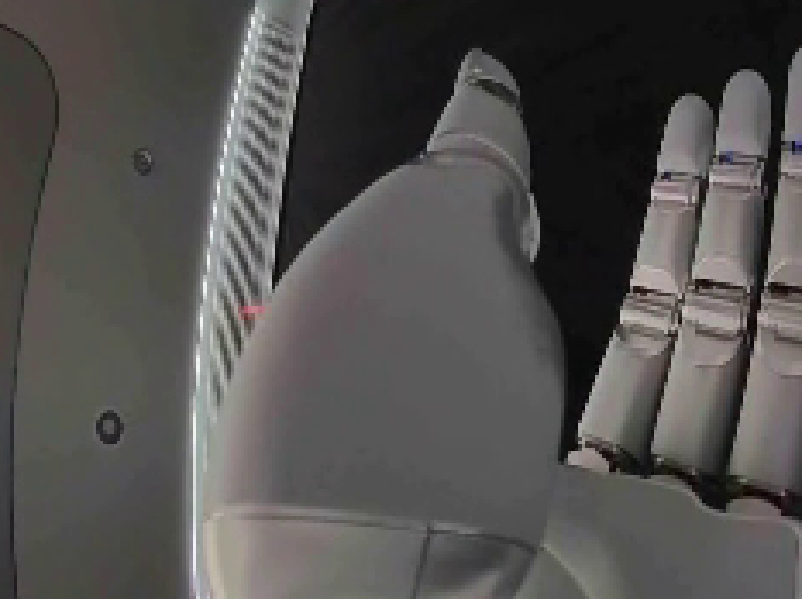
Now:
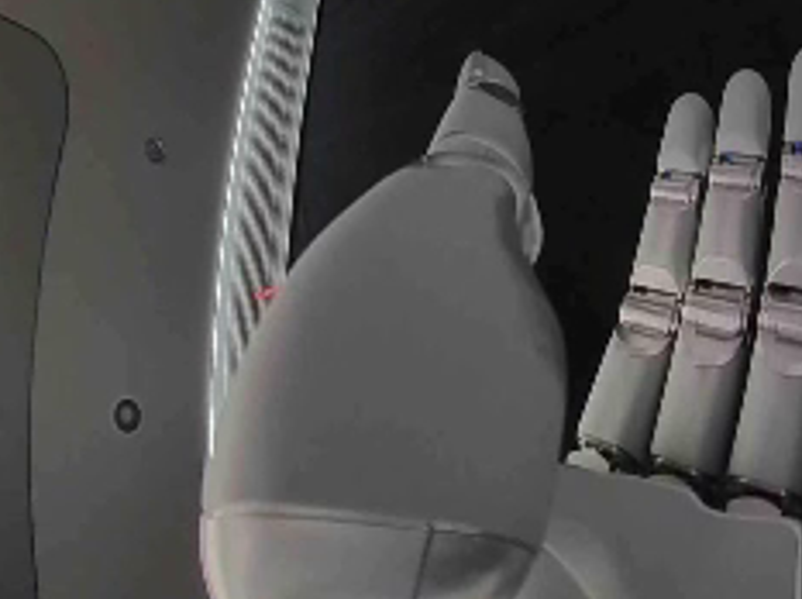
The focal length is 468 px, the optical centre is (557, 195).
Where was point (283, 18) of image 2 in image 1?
[273, 35]
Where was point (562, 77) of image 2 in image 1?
[550, 106]
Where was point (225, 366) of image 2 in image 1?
[207, 381]
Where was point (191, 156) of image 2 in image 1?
[178, 168]
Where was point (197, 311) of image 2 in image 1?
[181, 325]
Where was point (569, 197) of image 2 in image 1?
[555, 226]
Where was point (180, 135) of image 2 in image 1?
[169, 147]
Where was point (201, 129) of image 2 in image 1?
[189, 141]
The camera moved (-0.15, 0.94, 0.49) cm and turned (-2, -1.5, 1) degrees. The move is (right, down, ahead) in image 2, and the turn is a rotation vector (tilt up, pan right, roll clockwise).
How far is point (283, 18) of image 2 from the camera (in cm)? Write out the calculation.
Same point in image 1: (273, 35)
Lens distortion: too large to triangulate
Depth by eye: about 133.7 cm
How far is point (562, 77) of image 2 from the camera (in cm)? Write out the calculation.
Same point in image 1: (550, 106)
Lens distortion: too large to triangulate
Depth by eye: about 65.6 cm
